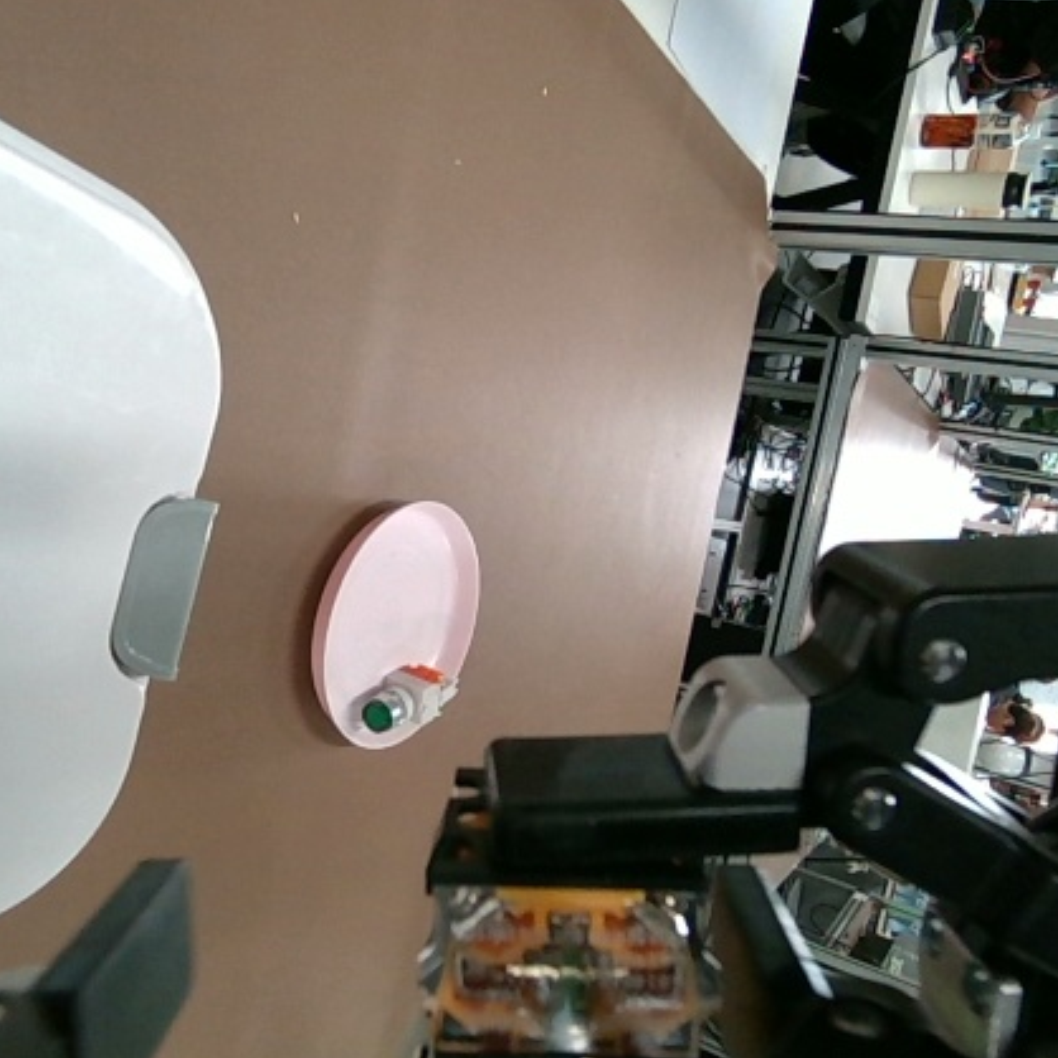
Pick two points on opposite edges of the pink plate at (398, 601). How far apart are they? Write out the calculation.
Physical size: about 18.3 cm
Opposite edges: (360, 746), (429, 502)
Size in pixels = sqrt((429 - 360)^2 + (746 - 502)^2) = 254 px
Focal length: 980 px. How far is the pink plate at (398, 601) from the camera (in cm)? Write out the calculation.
Distance = focal length * physical size / size in pixels = 980 * 18.3 / 254 = 70.6 cm
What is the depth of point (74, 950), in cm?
12.3
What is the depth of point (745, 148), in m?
1.136
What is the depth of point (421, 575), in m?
0.734
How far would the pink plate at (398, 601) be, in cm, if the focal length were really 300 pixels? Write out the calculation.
Distance = focal length * physical size / size in pixels = 300 * 18.3 / 254 = 21.6 cm
